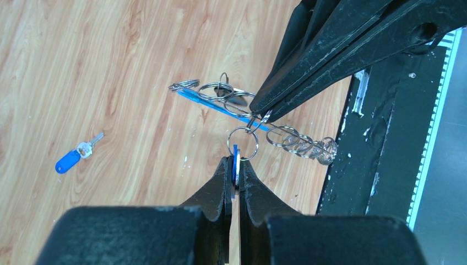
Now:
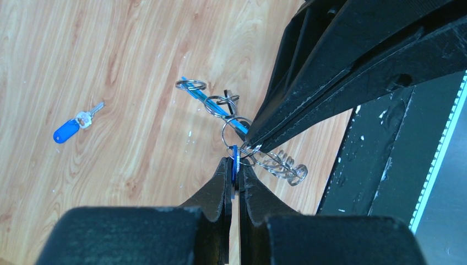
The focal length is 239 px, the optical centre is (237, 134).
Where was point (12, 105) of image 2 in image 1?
[17, 139]
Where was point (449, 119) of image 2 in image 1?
[428, 134]
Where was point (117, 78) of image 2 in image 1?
[116, 109]
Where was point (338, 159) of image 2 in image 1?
[328, 177]
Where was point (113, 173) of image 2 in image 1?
[112, 200]
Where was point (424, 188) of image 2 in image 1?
[412, 201]
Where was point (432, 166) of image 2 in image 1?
[418, 179]
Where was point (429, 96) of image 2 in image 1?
[408, 113]
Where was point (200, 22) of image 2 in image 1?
[192, 55]
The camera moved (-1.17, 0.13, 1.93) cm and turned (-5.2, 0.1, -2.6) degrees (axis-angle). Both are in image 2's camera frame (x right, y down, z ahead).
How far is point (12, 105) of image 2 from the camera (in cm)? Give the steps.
Match in image 1: (17, 139)
Lens distortion: small
With the camera's turn undone = (17, 139) rotated by (5.2, -0.1, 2.6) degrees = (16, 107)
Shift in x = 16 - 12 = 4 px, too small to triangulate
Depth by eye ~ 38.6 cm
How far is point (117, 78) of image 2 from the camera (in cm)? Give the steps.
Match in image 1: (116, 109)
Lens distortion: small
With the camera's turn undone = (116, 109) rotated by (5.2, -0.1, 2.6) degrees = (115, 81)
Shift in y = 81 - 78 = 3 px, too small to triangulate
Depth by eye ~ 36.9 cm
